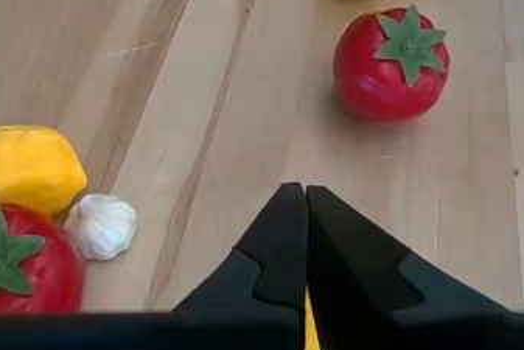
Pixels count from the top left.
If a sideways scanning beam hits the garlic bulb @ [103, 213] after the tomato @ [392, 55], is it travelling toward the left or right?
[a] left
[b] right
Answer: [a] left
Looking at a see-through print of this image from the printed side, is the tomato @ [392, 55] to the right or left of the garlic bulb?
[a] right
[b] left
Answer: [a] right
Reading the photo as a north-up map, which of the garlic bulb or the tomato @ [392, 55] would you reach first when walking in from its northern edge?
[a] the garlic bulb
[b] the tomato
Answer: [b] the tomato
